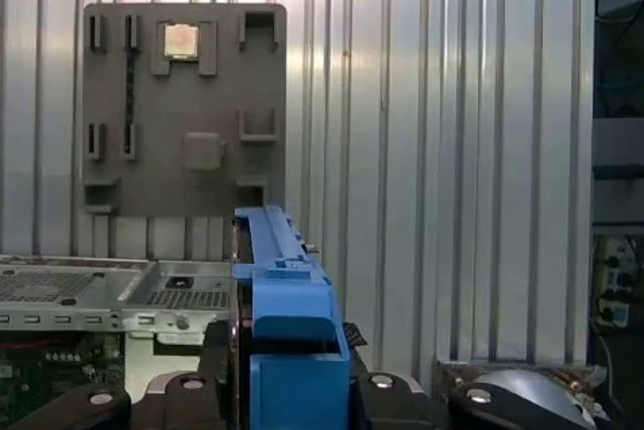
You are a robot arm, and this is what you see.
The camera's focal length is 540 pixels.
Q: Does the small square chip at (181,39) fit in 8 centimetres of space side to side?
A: yep
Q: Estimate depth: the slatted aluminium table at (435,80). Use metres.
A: Looks like 0.553 metres.
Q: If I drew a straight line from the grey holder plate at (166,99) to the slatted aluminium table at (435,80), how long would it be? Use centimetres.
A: Looks like 27.8 centimetres.
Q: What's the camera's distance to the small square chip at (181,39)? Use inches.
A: I'd estimate 21.1 inches.
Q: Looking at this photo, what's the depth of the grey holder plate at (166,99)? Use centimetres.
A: That's 54.8 centimetres.
